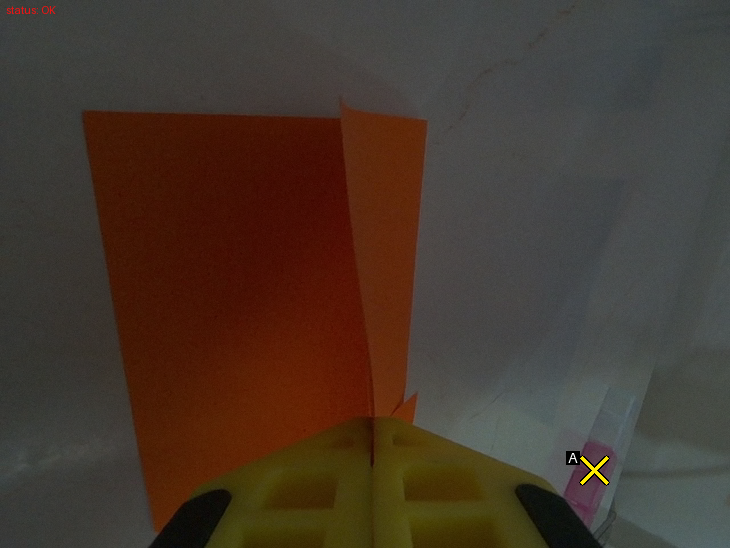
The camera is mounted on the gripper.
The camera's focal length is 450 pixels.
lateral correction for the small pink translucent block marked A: right
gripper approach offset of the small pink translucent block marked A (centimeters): 22
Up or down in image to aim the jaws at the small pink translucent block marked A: down
